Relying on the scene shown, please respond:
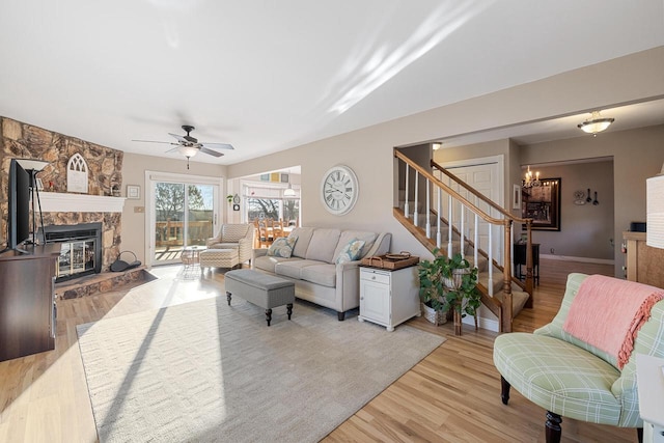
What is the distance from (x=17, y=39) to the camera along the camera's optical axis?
2068 mm

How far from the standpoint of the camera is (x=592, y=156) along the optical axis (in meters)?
4.77

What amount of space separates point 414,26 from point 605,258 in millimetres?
8127

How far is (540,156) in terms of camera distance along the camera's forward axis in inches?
209

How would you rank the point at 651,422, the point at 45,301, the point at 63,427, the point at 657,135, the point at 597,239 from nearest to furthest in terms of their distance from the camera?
the point at 651,422 → the point at 63,427 → the point at 45,301 → the point at 657,135 → the point at 597,239

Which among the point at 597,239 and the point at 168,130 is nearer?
the point at 168,130

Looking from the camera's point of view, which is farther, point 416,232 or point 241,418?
point 416,232

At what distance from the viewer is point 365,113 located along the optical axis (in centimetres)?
358

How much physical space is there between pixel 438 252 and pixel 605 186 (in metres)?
6.64

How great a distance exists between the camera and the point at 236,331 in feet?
9.80

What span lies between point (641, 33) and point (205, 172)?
7232mm

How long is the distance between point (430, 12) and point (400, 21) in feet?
0.59

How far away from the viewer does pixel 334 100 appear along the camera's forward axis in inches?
125

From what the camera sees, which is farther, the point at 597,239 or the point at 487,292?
the point at 597,239

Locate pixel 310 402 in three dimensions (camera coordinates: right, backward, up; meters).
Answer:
(-0.14, -1.88, -1.17)

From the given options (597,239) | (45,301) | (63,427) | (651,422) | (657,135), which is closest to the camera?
(651,422)

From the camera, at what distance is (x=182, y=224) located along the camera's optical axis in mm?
6840

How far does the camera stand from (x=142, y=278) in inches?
215

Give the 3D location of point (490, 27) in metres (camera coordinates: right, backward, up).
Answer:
(1.05, -1.92, 1.28)

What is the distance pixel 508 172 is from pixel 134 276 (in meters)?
6.94

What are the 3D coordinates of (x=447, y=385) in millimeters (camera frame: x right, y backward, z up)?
(827, -2072, -1172)

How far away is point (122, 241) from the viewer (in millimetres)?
5855

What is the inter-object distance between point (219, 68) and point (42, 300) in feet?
8.55
